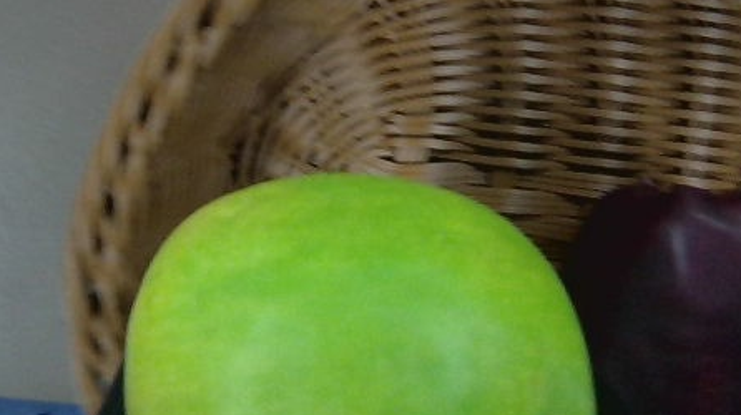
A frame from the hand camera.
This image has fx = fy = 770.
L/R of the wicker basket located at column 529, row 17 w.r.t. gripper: right
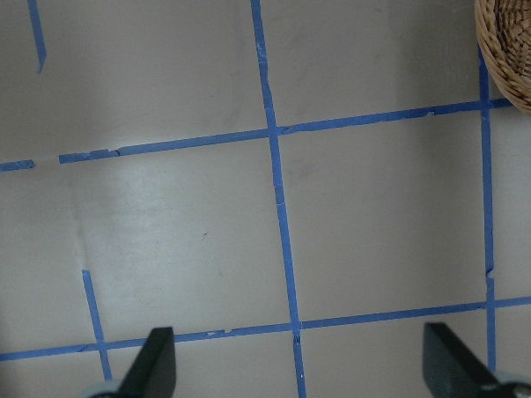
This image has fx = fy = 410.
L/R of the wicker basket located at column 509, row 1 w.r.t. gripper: right
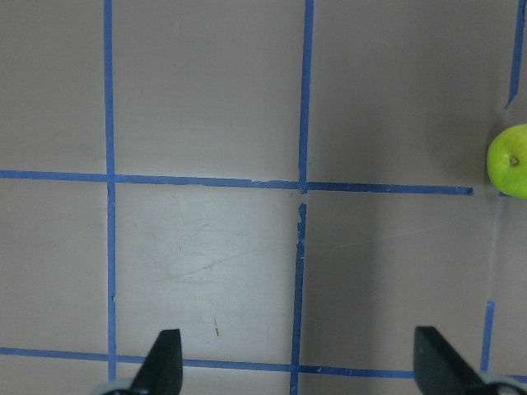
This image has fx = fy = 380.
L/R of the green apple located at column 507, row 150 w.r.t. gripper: right
